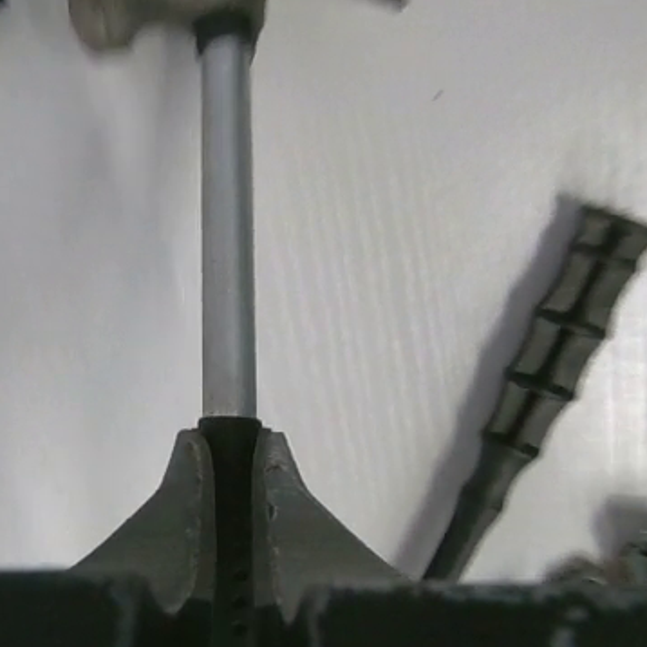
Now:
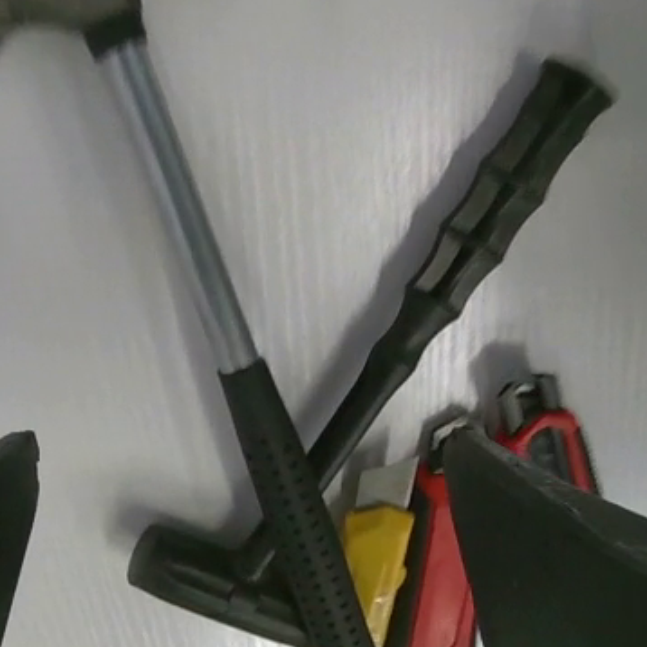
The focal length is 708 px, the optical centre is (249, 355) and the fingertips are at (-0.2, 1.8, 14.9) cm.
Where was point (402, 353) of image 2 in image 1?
[486, 497]
